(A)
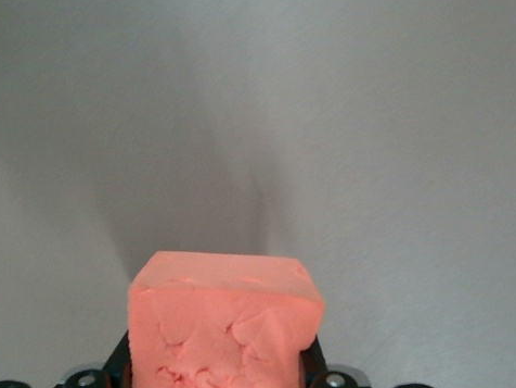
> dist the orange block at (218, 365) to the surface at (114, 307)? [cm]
12.3 centimetres
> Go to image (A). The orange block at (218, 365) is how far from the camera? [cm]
12.4 centimetres
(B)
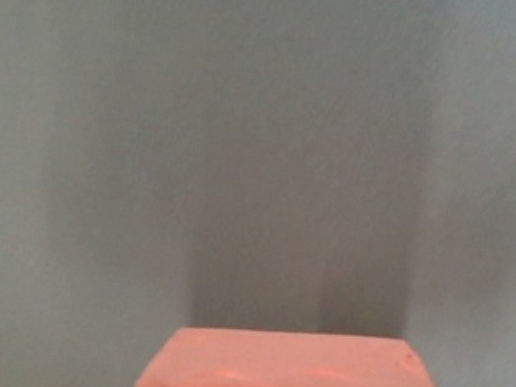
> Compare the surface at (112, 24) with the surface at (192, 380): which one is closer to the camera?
The surface at (192, 380)
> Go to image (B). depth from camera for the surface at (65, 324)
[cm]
22.0 centimetres
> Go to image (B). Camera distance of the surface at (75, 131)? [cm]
21.9 centimetres
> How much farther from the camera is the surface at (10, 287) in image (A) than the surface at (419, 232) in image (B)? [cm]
3.3 centimetres
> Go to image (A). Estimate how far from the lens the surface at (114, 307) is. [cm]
22.7 centimetres
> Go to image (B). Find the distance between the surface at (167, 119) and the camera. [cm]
21.3 centimetres
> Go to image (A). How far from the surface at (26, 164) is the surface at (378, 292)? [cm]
20.0 centimetres
